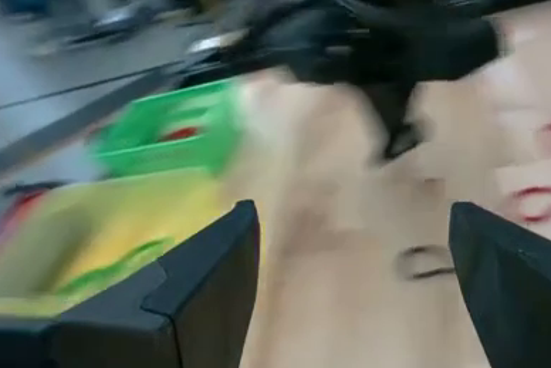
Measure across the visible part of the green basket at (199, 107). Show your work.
True size ≈ 15.8 cm
Opposite edges: (97, 142), (238, 125)
Size in pixels = √((238 − 97)² + (142 − 125)²) = 142 px
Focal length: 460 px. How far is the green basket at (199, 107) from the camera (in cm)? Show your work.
Distance from the camera = focal length × true size ÷ size in pixels = 460 × 15.8 ÷ 142 = 51.2 cm
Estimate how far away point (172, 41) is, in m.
3.778
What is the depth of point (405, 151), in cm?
37.7
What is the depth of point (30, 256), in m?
0.407
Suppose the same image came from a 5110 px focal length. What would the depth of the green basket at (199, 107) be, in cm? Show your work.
Distance from the camera = focal length × true size ÷ size in pixels = 5110 × 15.8 ÷ 142 = 568.6 cm
